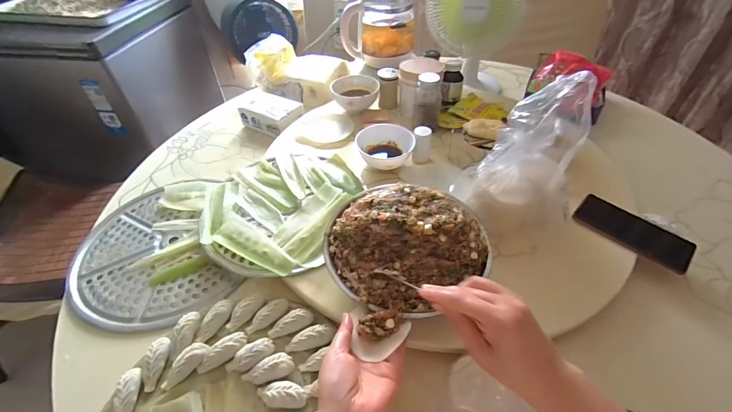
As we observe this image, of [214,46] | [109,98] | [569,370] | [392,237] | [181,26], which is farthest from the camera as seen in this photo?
[214,46]

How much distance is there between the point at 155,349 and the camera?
454mm

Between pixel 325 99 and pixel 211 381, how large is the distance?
25.50 inches

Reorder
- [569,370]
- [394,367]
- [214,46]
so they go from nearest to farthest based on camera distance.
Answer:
[569,370] < [394,367] < [214,46]

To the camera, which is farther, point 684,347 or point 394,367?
point 684,347

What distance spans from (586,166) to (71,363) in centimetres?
90.6

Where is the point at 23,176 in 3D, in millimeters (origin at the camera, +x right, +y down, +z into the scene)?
(-1055, -91, 1077)

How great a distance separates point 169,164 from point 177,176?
0.049m

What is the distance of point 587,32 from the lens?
124.6cm

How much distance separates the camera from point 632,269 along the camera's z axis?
519 mm

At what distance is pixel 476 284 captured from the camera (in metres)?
0.338

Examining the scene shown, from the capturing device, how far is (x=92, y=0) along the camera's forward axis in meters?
1.074

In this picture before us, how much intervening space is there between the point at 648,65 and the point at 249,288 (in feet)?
5.159

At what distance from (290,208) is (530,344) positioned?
1.376 feet

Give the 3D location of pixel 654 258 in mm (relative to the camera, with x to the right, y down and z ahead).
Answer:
(425, 77, 514)

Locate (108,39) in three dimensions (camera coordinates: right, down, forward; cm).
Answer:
(-71.6, -46.3, 97.2)

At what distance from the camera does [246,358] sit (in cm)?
44.4

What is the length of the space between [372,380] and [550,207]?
0.313m

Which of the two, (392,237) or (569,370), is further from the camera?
(392,237)

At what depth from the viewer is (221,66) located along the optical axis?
1.520m

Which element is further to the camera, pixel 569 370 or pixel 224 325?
pixel 224 325

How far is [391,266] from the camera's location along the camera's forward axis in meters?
0.457

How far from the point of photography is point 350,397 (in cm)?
31.3
